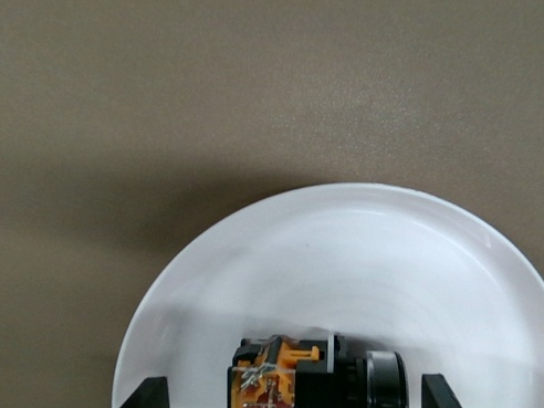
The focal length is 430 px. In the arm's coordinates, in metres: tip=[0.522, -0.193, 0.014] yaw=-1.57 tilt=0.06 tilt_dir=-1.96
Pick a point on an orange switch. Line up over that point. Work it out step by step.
Orange switch: pixel (315, 395)
Where the gripper would land: (294, 382)
Error right in the picture ≈ 0.007 m
Error up in the picture ≈ -0.002 m
Picture right, in the arm's axes = (cos(yaw), sin(yaw)) = (cos(-1.57), sin(-1.57)) = (0.001, -1.000)
Picture up, in the arm's axes = (-sin(yaw), cos(yaw)) = (1.000, 0.001)
Move = error right × picture right + error up × picture up = 0.007 × (0.001, -1.000) + (-0.002) × (1.000, 0.001) = (-0.002, -0.007) m
Target = tip + move = (0.522, -0.193) + (-0.002, -0.007) = (0.520, -0.200) m
Distance to move = √((-0.002)² + (-0.007)²) = 0.007 m
Lined up before the move (within 0.02 m)? 0.007 < 0.02, so yes
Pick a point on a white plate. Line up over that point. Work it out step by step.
White plate: pixel (431, 270)
Where the gripper would land: (294, 382)
Error right in the picture ≈ 0.057 m
Error up in the picture ≈ 0.039 m
Picture right, in the arm's axes = (cos(yaw), sin(yaw)) = (cos(-1.57), sin(-1.57)) = (0.001, -1.000)
Picture up, in the arm's axes = (-sin(yaw), cos(yaw)) = (1.000, 0.001)
Move = error right × picture right + error up × picture up = 0.057 × (0.001, -1.000) + 0.039 × (1.000, 0.001) = (0.039, -0.057) m
Target = tip + move = (0.522, -0.193) + (0.039, -0.057) = (0.561, -0.250) m
Distance to move = √(0.039² + (-0.057)²) = 0.069 m
Lined up before the move (within 0.02 m)? 0.069 ≥ 0.02, so no
